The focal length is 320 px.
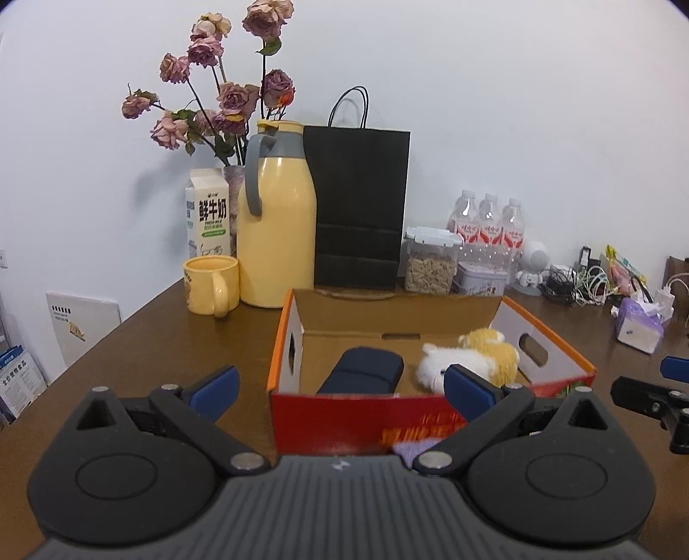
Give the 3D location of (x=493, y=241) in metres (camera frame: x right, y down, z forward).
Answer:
(0.353, -0.110, 0.689)

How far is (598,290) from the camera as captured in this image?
66.8 cm

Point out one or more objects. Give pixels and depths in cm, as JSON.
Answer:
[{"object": "yellow thermos jug", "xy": [274, 224], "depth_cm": 49.2}, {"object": "black paper bag", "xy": [360, 206], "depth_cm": 62.2}, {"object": "desk", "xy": [143, 343], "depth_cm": 38.7}, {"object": "white-and-yellow plush toy", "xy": [469, 357], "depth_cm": 32.2}, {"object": "yellow mug", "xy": [210, 290], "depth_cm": 47.0}, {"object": "dark blue case", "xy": [367, 368], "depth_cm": 33.6}]

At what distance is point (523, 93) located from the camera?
60.5 centimetres

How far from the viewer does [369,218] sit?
2.054 ft

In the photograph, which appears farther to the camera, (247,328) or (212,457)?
(247,328)

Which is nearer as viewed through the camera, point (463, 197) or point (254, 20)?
point (254, 20)

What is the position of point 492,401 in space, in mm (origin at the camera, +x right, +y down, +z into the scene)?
(52, 39, 98)

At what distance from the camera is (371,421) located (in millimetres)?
234

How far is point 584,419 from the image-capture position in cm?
7.2

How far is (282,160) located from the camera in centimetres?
48.0

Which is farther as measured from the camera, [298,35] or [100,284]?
[100,284]

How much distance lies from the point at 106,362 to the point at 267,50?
518mm

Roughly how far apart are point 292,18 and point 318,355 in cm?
76.1

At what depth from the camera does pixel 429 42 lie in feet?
1.902

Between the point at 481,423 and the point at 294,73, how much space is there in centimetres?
77.9

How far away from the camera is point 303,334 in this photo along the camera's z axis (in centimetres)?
45.2

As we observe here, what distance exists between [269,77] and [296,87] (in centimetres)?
18.5
